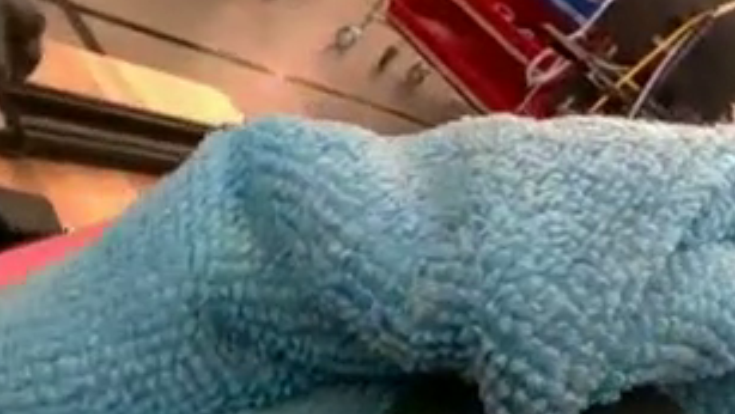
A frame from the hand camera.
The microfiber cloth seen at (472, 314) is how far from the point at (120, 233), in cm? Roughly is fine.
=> Around 4 centimeters, point to point.
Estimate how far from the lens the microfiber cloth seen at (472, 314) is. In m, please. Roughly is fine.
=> It's 0.08 meters away.
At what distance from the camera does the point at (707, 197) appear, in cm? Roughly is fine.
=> 8 centimeters, roughly.
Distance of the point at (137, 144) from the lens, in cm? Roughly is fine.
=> Roughly 72 centimeters from the viewpoint.
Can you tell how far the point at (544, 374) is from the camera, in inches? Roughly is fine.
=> Maybe 3 inches.
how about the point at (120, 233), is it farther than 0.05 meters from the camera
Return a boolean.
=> True
